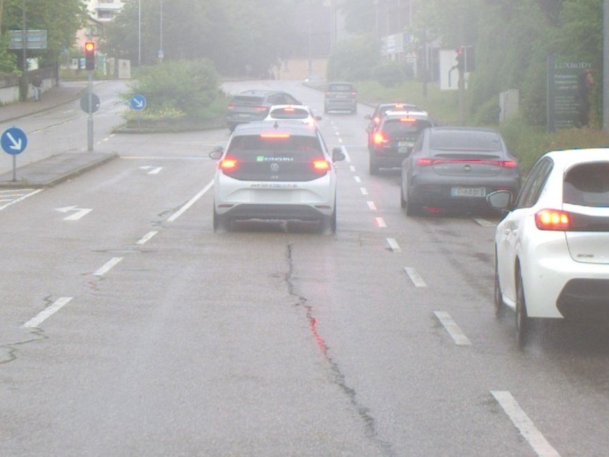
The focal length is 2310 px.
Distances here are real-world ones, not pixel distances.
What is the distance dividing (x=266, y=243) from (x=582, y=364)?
41.7 feet

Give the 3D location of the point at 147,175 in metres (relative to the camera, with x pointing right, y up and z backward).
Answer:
(-3.32, 1.10, -48.79)

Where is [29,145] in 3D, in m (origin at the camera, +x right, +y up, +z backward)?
(-5.73, 1.71, -47.97)

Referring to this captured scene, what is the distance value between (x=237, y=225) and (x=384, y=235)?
2.53 m

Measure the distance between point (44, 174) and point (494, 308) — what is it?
28.9m

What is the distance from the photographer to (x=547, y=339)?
16.0 m

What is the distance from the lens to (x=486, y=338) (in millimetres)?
17208

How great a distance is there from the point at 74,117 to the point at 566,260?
32932mm

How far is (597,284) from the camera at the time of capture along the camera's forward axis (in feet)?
52.1

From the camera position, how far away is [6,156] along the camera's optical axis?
47483 mm

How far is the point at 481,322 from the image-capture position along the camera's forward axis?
18139 mm

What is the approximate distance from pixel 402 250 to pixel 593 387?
1348 cm

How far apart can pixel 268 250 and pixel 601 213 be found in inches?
450

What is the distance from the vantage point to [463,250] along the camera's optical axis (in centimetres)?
2756

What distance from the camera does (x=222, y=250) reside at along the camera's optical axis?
88.3ft

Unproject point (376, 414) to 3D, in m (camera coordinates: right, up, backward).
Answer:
(0.39, -1.00, -12.60)

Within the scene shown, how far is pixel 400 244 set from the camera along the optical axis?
28.9 metres

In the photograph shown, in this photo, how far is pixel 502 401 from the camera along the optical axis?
43.8ft
